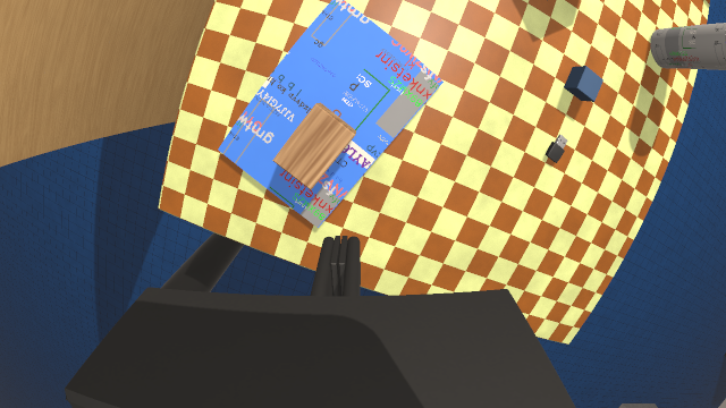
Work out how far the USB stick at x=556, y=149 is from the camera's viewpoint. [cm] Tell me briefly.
Depth: 34.3 cm.

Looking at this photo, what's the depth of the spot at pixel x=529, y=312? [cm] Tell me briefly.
41.8 cm or so.

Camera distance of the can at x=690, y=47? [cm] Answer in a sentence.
It's roughly 23.7 cm from the lens.

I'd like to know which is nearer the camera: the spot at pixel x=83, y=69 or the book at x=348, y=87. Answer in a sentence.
The book at x=348, y=87 is closer.

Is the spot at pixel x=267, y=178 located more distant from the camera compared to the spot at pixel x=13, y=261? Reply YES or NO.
NO

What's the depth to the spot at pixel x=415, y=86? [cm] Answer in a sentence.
I'd estimate 32.3 cm.

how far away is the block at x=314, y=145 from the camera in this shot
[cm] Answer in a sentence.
That's 30.2 cm.

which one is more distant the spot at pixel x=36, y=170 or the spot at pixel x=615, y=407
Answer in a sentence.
The spot at pixel x=615, y=407, it's more distant.

